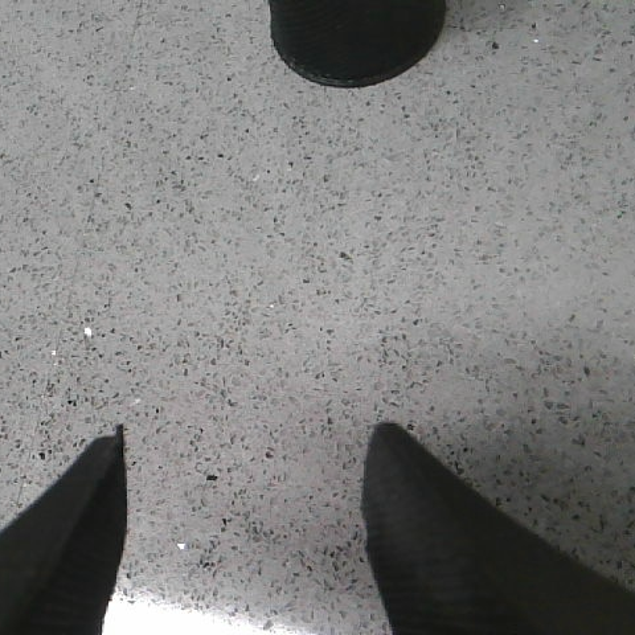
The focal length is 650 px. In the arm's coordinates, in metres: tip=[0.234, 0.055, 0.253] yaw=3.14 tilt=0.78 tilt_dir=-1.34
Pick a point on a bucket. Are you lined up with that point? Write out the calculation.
Bucket: pixel (357, 40)
Where the gripper would land if it went straight down: (334, 526)
Offset right in the picture ≈ 0.030 m
Offset up in the picture ≈ 0.197 m
Picture right, in the arm's axes = (cos(yaw), sin(yaw)) = (cos(3.14), sin(3.14)) = (-1.000, 0.002)
Picture up, in the arm's axes = (-sin(yaw), cos(yaw)) = (-0.002, -1.000)
Move = offset right · picture right + offset up · picture up = 0.030 · (-1.000, 0.002) + 0.197 · (-0.002, -1.000) = (-0.030, -0.197) m
Goal = tip + move = (0.234, 0.055) + (-0.030, -0.197) = (0.204, -0.142) m
Distance to move = √((-0.030)² + (-0.197)²) = 0.199 m
Lined up (within 0.02 m)? 0.199 ≥ 0.02, so no
